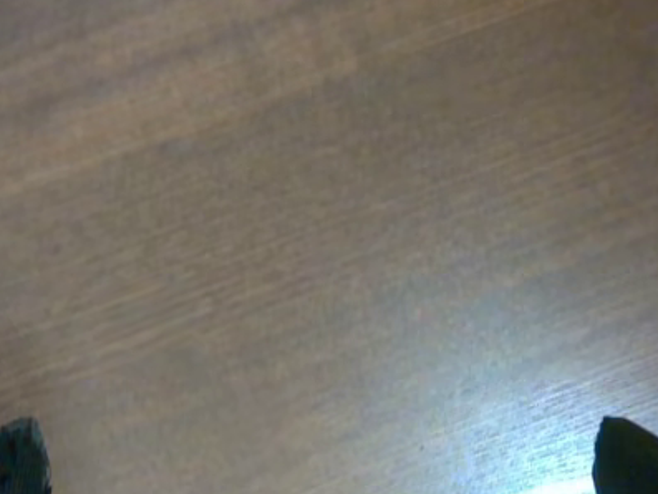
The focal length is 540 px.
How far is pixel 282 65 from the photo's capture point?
0.290 metres

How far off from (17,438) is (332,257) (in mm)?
216

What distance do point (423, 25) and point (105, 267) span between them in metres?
0.217

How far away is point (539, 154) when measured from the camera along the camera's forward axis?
1.004ft

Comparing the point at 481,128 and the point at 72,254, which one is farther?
the point at 481,128

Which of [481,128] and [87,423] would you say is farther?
[481,128]

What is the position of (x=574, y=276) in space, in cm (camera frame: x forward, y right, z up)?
(30.8, 13.8, -1.6)

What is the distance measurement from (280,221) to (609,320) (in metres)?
0.194

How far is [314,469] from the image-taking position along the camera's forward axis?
0.951ft

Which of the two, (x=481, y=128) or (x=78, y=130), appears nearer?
(x=78, y=130)

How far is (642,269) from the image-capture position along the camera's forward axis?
0.312 metres

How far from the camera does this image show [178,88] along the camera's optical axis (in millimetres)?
283

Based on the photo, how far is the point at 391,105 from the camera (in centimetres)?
29.7

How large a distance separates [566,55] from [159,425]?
11.93 inches

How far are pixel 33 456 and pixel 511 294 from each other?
26.3cm

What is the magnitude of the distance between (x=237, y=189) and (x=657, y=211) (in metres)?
0.238

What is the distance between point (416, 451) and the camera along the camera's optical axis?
11.68 inches

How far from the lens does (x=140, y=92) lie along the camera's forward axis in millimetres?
281

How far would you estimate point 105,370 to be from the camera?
27.8cm

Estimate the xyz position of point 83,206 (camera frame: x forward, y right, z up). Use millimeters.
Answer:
(277, -129, 21)

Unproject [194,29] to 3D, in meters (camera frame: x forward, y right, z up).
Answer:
(0.285, -0.072, 0.117)
